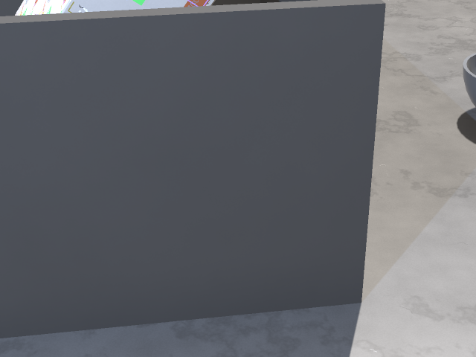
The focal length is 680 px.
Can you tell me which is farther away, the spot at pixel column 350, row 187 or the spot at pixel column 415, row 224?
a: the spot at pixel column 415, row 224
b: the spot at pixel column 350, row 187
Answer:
a: the spot at pixel column 415, row 224
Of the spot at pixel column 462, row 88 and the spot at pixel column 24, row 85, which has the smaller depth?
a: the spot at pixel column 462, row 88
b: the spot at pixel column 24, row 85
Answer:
b: the spot at pixel column 24, row 85
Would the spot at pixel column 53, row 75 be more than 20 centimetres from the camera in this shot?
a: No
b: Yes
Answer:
b: Yes
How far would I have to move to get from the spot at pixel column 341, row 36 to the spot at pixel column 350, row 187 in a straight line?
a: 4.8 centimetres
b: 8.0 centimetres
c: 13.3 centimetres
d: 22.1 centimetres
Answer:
b: 8.0 centimetres
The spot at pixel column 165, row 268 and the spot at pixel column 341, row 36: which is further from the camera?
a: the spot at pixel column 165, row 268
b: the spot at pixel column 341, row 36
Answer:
a: the spot at pixel column 165, row 268
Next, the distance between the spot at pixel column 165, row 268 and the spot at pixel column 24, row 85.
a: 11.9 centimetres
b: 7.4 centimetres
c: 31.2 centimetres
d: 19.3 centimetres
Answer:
a: 11.9 centimetres
